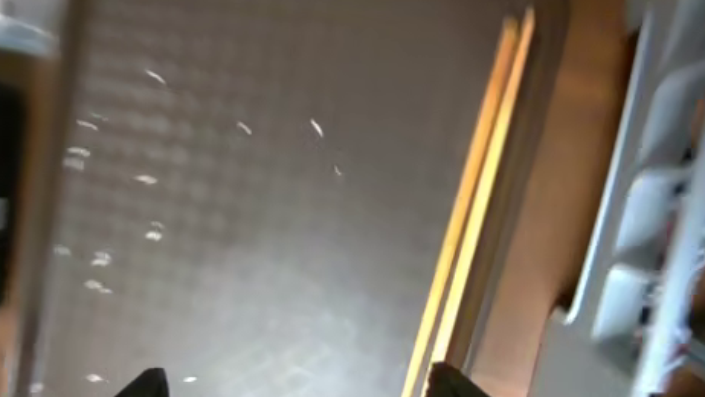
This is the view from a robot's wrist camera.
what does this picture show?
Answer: A blurry wrist-camera view down onto a dark tray with two thin sticks and scattered pale flecks, next to a grey bin with compartments.
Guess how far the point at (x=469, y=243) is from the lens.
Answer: 11.4 in
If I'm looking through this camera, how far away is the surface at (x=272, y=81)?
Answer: 11.9 in
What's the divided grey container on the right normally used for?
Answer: Sorting and storing small items
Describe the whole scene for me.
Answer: A dark grey-brown tray with a raised rim sits on a brown surface, with small whitish bits scattered mostly over its left part. Two thin yellowish sticks lie side by side along its right edge. A light grey compartmented organizer is partly visible on the right, and the image is blurry.
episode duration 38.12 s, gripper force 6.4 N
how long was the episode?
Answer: The episode lasted 38.12 s.
